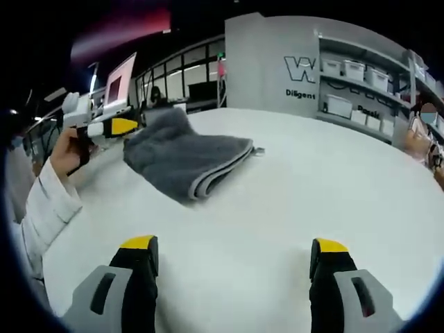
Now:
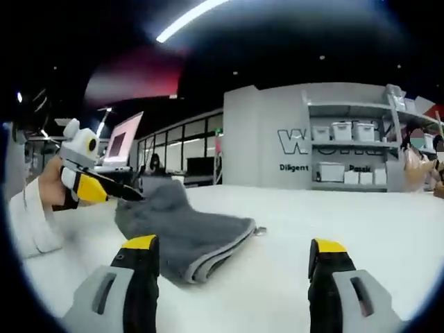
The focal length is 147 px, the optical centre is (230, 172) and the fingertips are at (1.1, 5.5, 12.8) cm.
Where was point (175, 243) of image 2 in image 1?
[178, 165]
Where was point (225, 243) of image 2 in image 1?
[223, 161]
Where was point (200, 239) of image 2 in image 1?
[200, 159]
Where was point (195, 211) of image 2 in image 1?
[198, 135]
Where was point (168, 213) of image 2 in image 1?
[172, 140]
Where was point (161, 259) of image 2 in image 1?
[167, 181]
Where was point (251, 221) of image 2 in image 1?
[249, 141]
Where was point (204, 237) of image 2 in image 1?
[204, 157]
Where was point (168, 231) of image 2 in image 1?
[172, 156]
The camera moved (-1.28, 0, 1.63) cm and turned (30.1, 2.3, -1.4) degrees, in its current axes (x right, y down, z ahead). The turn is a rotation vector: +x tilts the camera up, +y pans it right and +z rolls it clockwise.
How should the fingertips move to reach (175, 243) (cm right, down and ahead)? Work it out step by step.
Match in image 1: (178, 165)
Lens distortion: too large to triangulate
Depth ≈ 17.4 cm
Right of the camera ≈ -7.5 cm
Down from the camera ≈ 9.6 cm
From the fingertips = (right, down, depth) - fingertips = (-7.5, 9.6, 17.4) - (1.1, 5.5, 12.8) = (-8.6, 4.1, 4.6) cm
Between the fingers? no
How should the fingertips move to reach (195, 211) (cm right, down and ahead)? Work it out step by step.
Match in image 1: (198, 135)
Lens distortion: small
Corrected for the turn = (198, 135) rotated by (-30.1, -2.3, 1.4) degrees = (191, 213)
Parallax in x = 191 - 195 = -4 px, too small to triangulate
Depth ≈ 32.7 cm
Right of the camera ≈ -8.0 cm
Down from the camera ≈ 9.2 cm
From the fingertips = (right, down, depth) - fingertips = (-8.0, 9.2, 32.7) - (1.1, 5.5, 12.8) = (-9.1, 3.7, 19.9) cm
Between the fingers? no
